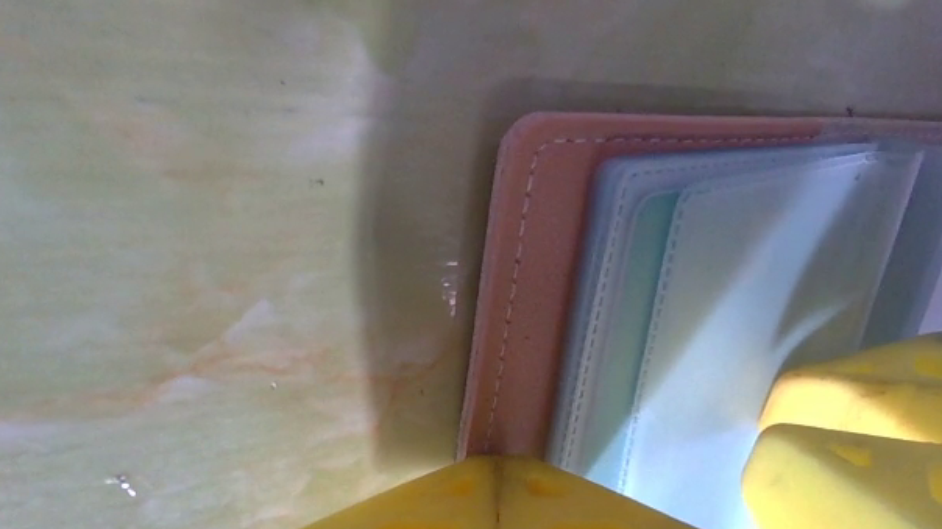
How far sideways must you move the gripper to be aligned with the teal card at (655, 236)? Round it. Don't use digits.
right: two centimetres
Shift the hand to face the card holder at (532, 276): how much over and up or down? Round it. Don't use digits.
right: zero centimetres, up: three centimetres
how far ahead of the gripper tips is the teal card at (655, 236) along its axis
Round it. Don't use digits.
one centimetre
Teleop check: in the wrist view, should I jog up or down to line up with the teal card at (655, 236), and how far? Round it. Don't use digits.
up: three centimetres
